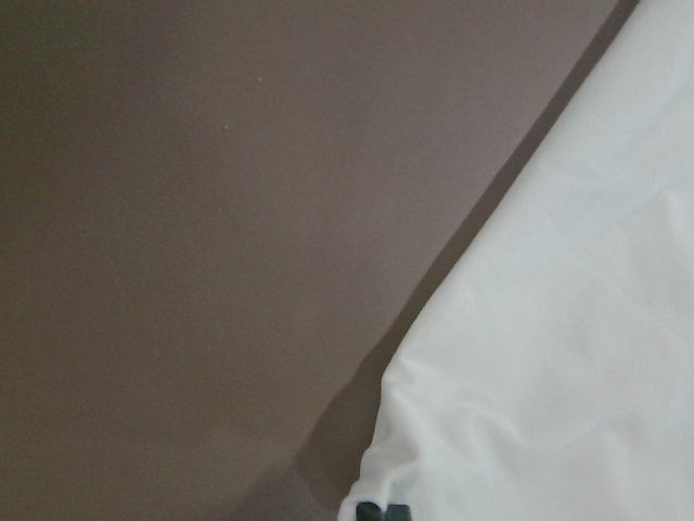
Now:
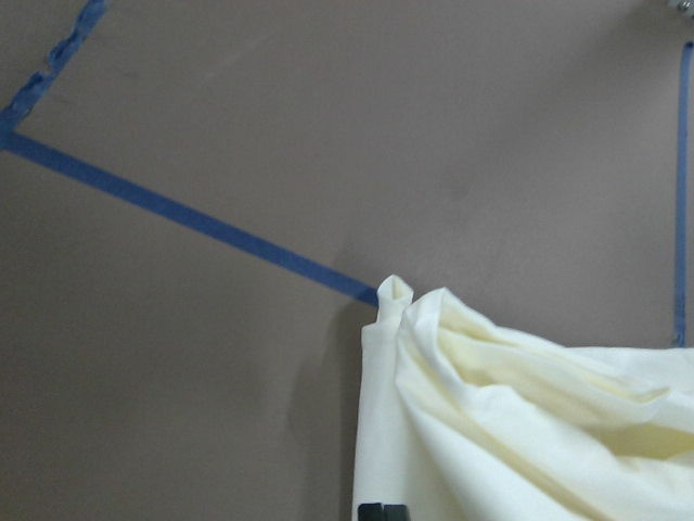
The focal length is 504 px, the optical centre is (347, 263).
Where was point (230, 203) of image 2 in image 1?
out of view
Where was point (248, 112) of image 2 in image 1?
out of view
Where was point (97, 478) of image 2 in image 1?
out of view
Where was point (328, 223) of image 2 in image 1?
out of view
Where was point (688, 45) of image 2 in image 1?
out of view
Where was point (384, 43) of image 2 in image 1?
out of view
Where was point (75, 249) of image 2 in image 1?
out of view
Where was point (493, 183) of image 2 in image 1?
out of view
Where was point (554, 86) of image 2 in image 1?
out of view
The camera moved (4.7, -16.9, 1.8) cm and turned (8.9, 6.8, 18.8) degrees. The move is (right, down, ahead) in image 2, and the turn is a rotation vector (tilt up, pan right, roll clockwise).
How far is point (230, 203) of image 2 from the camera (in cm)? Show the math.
Same point in image 1: out of view, so can't triangulate
Depth by eye ≈ 25.2 cm
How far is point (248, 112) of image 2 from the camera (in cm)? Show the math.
Same point in image 1: out of view, so can't triangulate
Depth by eye ≈ 27.2 cm
